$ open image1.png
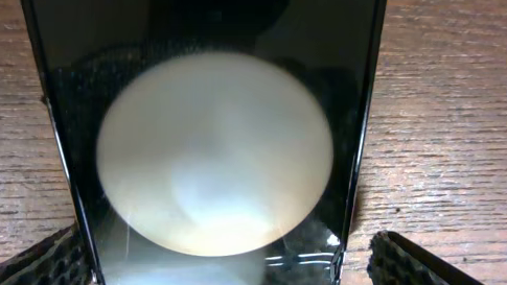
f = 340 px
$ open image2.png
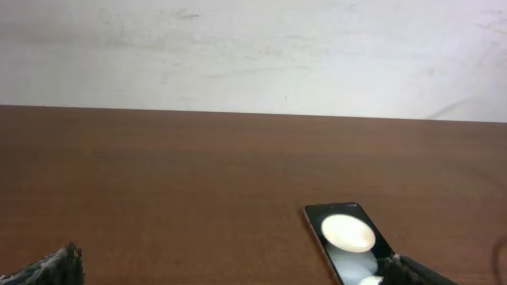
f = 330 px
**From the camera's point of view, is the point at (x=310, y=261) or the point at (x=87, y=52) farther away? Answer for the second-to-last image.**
It's the point at (x=310, y=261).

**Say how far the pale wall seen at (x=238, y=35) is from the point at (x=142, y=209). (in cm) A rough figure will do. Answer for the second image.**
Estimated: 34 centimeters.

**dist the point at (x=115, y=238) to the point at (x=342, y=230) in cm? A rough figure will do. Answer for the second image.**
Estimated: 24 centimeters.

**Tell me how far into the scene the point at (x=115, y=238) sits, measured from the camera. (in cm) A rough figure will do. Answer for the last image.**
About 32 centimeters.

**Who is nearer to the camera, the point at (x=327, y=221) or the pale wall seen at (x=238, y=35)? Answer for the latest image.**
It looks like the point at (x=327, y=221) is nearer.

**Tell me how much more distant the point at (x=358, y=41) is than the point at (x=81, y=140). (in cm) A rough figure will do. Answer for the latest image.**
It's 10 centimeters farther away.

